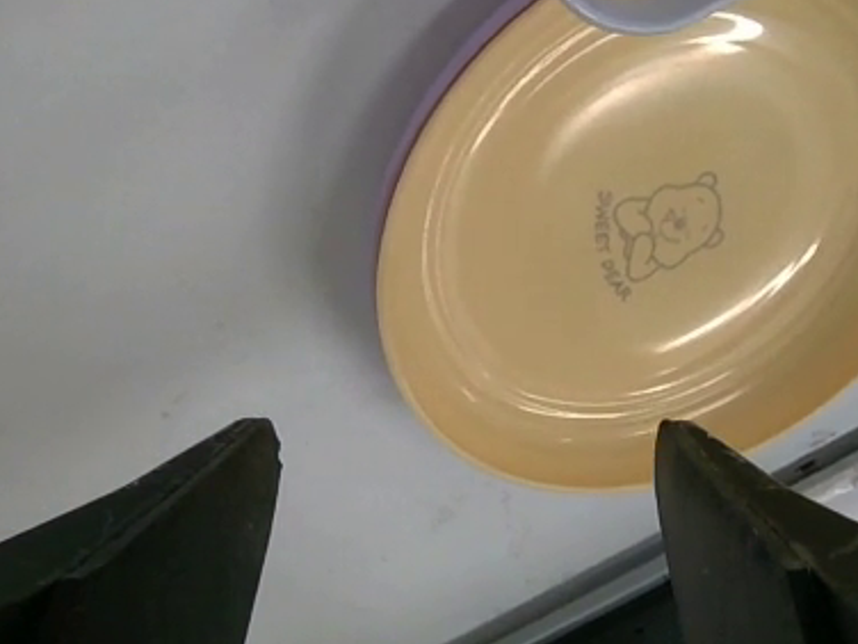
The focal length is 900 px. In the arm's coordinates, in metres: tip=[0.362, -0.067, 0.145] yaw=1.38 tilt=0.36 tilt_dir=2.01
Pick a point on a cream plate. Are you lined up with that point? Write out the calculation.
Cream plate: pixel (694, 224)
Going straight down, the gripper lands at: (336, 118)
Offset right in the picture ~ 0.111 m
Offset up in the picture ~ -0.048 m
Picture right, in the arm's axes = (cos(yaw), sin(yaw)) = (cos(1.38), sin(1.38)) = (0.190, 0.982)
Picture up, in the arm's axes = (-sin(yaw), cos(yaw)) = (-0.982, 0.190)
Move = offset right * picture right + offset up * picture up = 0.111 * (0.190, 0.982) + (-0.048) * (-0.982, 0.190) = (0.068, 0.100) m
Goal = tip + move = (0.362, -0.067) + (0.068, 0.100) = (0.430, 0.033) m
Distance to move = sqrt(0.068**2 + 0.100**2) = 0.121 m
Lined up (within 0.02 m)? 0.121 >= 0.02, so no
